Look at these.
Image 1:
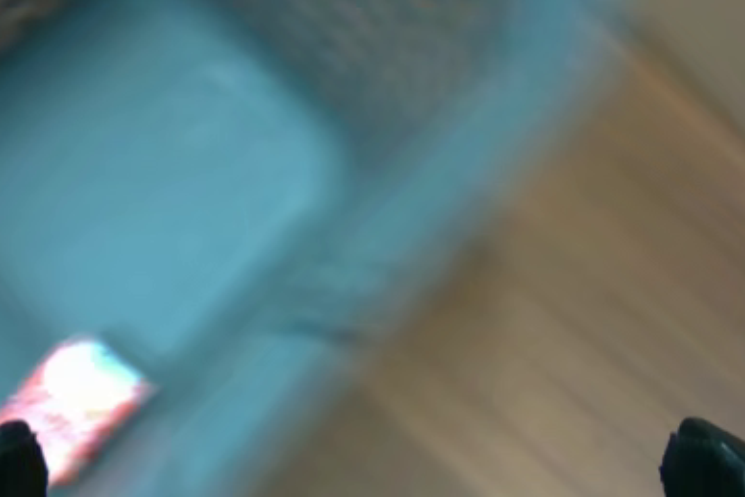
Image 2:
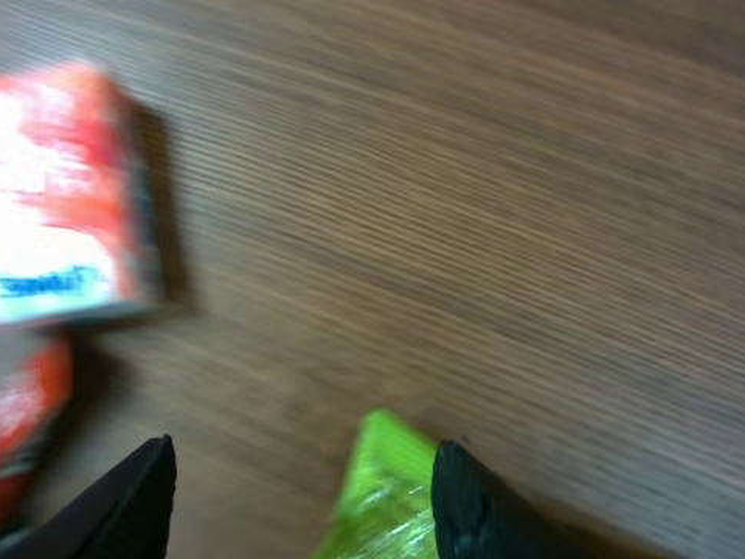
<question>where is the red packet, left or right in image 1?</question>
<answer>left</answer>
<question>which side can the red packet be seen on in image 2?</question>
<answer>left</answer>
